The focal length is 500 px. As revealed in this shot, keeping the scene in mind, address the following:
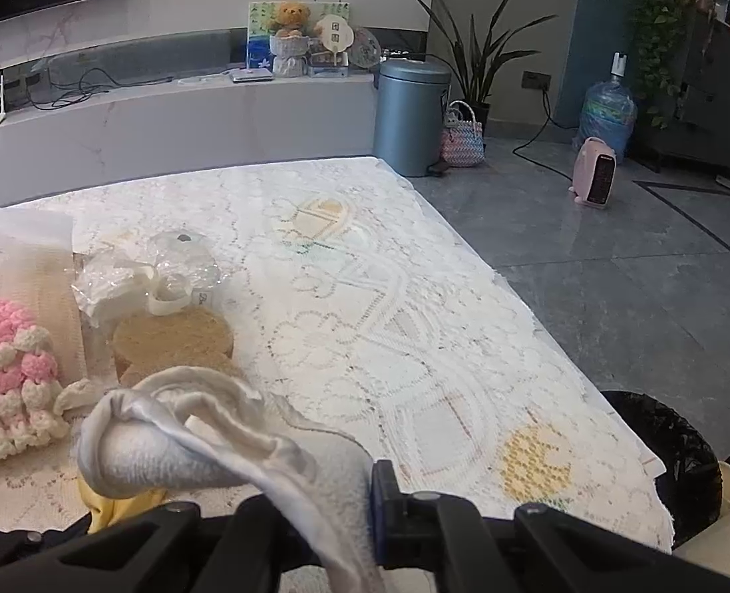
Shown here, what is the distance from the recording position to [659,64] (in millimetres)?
2026

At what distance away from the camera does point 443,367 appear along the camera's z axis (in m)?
0.33

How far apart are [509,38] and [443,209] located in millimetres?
1047

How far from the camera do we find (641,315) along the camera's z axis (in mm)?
1161

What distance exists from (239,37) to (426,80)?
0.74 m

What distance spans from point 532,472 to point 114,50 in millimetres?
1931

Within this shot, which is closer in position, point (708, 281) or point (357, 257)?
point (357, 257)

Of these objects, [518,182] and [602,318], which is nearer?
[602,318]

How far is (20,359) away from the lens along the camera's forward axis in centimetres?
22.8

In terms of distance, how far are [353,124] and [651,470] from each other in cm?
168.3

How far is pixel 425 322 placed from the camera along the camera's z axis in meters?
0.37

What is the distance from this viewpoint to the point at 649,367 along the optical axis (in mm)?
991

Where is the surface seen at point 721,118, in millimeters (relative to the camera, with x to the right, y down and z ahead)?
(2011, -1084, 2183)

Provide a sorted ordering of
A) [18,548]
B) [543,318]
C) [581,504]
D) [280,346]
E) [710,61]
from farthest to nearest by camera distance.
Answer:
[710,61], [543,318], [280,346], [581,504], [18,548]

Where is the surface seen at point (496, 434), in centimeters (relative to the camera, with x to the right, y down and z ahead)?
(7.9, 8.2, 28.6)

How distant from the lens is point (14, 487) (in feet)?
0.72

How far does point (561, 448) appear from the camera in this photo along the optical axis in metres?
0.28
